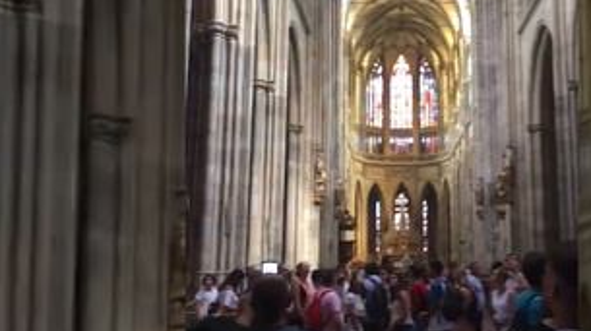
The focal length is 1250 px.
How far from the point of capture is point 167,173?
717 centimetres

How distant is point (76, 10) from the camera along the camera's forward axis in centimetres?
593

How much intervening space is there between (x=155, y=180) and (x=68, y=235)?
4.29ft

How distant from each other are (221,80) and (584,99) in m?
11.6

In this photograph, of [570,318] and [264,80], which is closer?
[570,318]

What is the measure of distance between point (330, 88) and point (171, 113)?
29.9 m

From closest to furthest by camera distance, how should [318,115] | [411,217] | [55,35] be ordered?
[55,35] < [318,115] < [411,217]

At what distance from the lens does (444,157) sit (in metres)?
58.6

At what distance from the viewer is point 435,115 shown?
2415 inches

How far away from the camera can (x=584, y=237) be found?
643cm

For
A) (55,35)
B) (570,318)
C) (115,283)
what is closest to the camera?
(570,318)

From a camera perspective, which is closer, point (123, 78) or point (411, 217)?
point (123, 78)

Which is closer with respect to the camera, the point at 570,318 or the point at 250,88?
the point at 570,318

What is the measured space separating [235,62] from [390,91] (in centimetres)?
4331

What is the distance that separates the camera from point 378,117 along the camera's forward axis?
202ft

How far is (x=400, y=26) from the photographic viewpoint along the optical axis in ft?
193

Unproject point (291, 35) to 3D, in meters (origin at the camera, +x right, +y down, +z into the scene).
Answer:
(-0.09, -2.99, 28.66)

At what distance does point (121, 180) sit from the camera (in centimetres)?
701

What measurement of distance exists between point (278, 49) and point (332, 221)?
1481 centimetres

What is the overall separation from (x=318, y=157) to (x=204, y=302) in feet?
67.7

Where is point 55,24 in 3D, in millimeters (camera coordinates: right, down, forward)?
(-1095, -648, 5765)

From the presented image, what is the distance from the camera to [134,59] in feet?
23.3

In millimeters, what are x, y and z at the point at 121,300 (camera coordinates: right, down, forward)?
(-940, 733, 6848)
